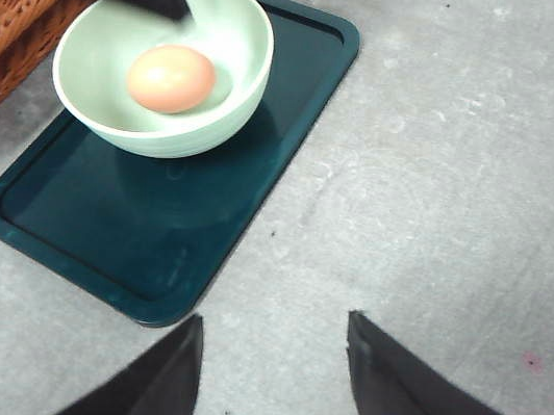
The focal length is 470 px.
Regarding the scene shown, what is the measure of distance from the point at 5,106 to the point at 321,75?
9.36 inches

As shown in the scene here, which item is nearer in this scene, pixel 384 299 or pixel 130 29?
pixel 384 299

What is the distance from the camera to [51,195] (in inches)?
12.34

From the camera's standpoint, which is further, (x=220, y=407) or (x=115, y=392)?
(x=220, y=407)

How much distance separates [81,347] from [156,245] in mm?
71

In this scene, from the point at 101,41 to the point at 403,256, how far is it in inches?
9.34

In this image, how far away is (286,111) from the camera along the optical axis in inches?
13.24

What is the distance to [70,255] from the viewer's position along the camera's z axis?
291mm

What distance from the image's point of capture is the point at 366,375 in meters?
0.103

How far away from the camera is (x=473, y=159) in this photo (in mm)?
313

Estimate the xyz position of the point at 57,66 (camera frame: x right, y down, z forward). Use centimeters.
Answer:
(-12.9, -8.4, 28.0)

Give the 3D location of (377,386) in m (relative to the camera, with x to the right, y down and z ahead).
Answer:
(0.020, 0.036, 0.095)

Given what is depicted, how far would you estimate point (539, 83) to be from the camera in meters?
0.339

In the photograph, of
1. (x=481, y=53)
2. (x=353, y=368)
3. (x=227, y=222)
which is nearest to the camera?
(x=353, y=368)

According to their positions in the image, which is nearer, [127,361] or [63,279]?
[127,361]

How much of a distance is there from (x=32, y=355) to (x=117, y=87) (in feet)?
0.583

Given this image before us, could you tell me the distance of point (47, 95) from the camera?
0.360 metres

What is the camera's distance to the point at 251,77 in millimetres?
312

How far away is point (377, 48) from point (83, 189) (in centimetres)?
23.8

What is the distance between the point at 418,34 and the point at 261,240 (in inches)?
8.18

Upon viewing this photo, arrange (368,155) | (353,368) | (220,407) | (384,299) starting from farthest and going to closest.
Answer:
(368,155)
(384,299)
(220,407)
(353,368)

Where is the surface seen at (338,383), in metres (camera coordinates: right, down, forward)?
(0.033, 0.095, 0.253)

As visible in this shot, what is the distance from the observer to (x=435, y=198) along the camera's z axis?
0.301m
